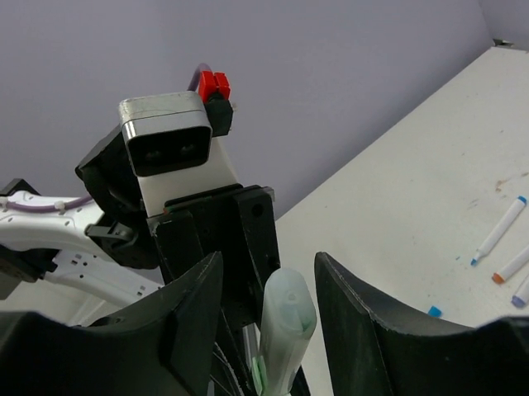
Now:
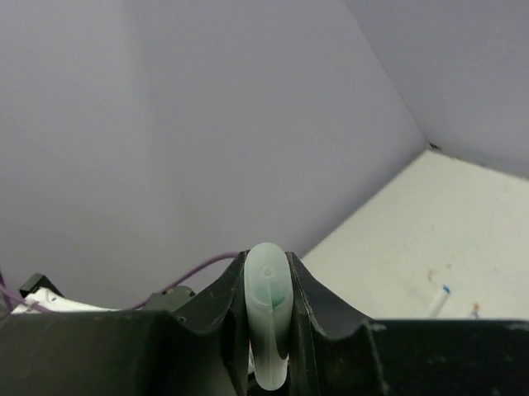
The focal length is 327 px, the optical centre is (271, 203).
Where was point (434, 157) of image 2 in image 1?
[503, 54]
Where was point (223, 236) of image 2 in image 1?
[244, 148]
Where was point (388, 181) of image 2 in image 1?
[437, 87]
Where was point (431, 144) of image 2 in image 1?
[495, 41]
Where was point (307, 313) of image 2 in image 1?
on the gripper
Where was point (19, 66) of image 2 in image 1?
out of view
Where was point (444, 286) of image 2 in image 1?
[519, 196]
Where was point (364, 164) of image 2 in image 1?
[412, 65]
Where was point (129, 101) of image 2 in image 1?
out of view
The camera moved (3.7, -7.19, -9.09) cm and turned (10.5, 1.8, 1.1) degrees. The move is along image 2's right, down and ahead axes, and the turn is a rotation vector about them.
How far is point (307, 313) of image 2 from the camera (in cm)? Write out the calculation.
Same point in image 1: it moves with the camera, so can't triangulate
Depth ≈ 7.9 cm
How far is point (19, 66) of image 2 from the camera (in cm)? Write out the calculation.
Same point in image 1: out of view, so can't triangulate
Depth ≈ 60.3 cm
